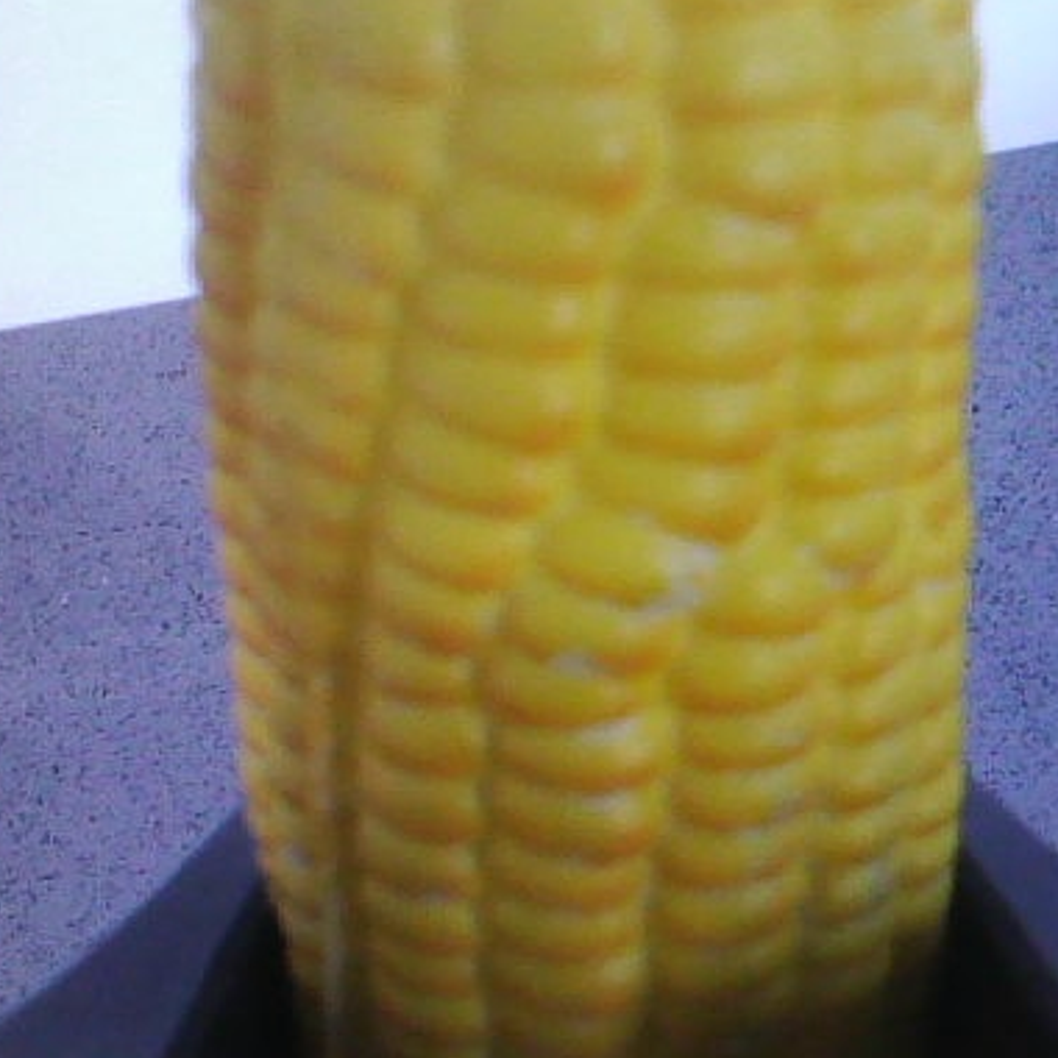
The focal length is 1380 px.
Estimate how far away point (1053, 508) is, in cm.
45.1
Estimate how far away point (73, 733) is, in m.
0.47
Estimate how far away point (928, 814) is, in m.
0.09
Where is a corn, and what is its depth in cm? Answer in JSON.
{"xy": [586, 176], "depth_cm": 7.1}
